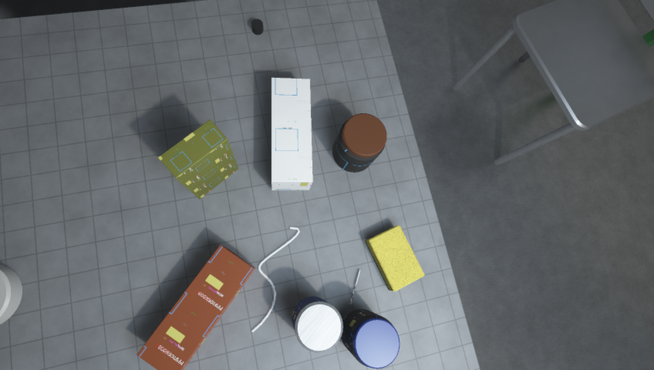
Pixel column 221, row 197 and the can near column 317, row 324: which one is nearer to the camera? The can near column 317, row 324.
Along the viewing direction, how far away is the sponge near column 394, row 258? Approx. 67.0 centimeters.
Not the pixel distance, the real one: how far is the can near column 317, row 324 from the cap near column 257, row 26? Approx. 58.6 centimeters.
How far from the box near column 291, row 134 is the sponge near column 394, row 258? Approx. 29.4 centimeters.
